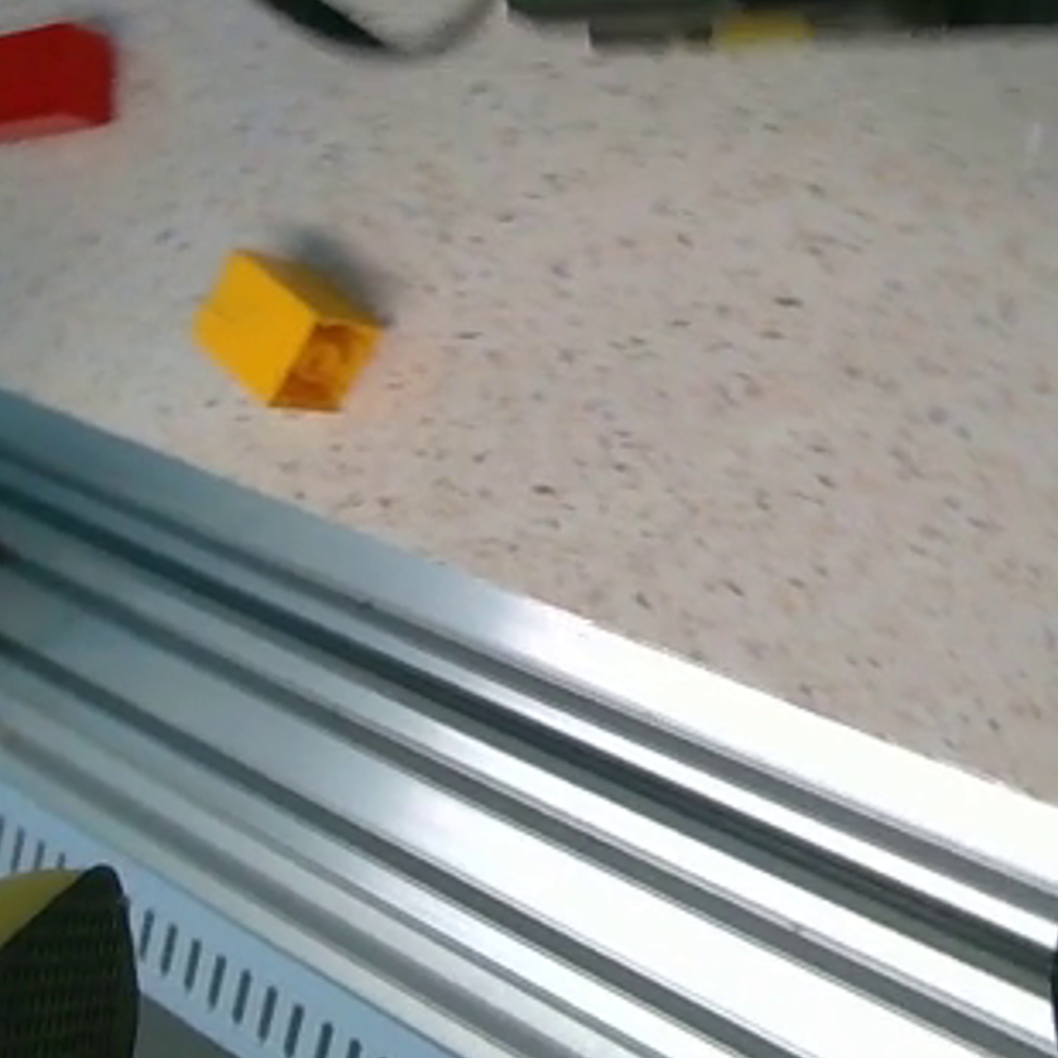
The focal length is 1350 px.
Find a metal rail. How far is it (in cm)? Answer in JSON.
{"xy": [631, 950], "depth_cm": 35.7}
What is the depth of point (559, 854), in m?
0.369
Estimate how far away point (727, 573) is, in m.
0.347
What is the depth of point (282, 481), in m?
0.420
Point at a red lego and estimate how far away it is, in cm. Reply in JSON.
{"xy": [15, 87], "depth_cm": 45.4}
